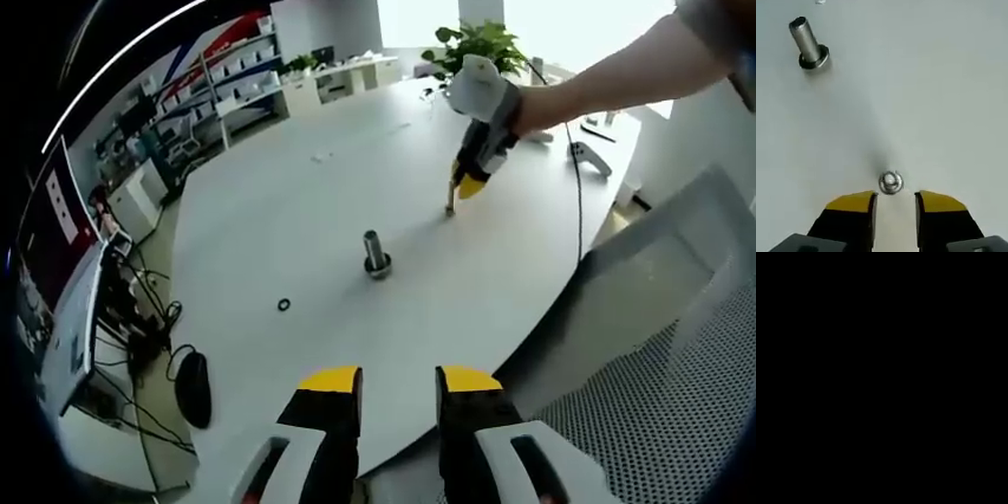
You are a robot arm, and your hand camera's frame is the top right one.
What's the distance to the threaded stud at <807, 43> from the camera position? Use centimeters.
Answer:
~17.2 cm.
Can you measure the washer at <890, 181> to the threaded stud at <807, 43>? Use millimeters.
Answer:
~149 mm.
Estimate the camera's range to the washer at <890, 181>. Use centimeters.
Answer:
~15.8 cm.
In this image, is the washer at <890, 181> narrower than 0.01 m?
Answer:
Nope.
